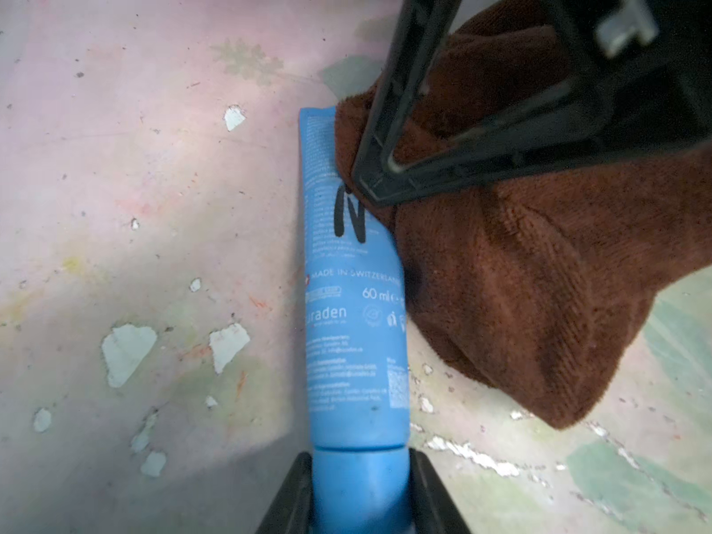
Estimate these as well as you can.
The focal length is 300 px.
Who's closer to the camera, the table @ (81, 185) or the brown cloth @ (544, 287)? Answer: the brown cloth
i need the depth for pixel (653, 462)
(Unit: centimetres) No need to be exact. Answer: 10 centimetres
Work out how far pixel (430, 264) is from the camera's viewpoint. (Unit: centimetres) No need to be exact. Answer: 9 centimetres
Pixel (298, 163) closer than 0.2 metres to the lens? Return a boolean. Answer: true
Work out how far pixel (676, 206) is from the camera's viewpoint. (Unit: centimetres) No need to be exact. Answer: 8 centimetres
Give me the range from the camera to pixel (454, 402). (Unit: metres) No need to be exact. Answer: 0.10 metres
